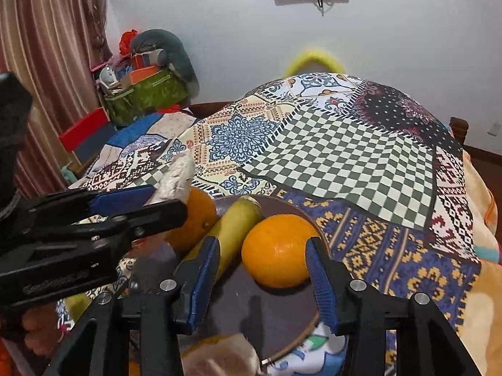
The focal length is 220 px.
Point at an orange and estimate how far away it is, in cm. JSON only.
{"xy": [278, 249], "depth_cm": 15.7}
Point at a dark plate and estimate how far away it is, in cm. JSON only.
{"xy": [267, 310], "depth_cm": 16.0}
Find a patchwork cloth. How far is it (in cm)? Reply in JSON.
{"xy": [340, 159], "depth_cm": 30.5}
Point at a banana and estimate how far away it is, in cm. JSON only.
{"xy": [237, 224], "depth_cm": 19.9}
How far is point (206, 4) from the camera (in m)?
1.042
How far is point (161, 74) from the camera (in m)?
1.321
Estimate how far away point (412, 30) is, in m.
0.731
